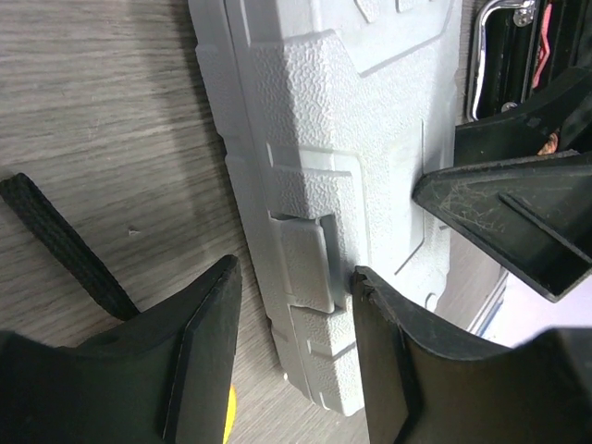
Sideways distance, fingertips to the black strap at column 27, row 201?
Left by 6.5 cm.
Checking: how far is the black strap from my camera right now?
9.8 cm.
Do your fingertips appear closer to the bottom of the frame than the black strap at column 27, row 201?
Yes.
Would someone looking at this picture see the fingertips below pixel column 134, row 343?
No.
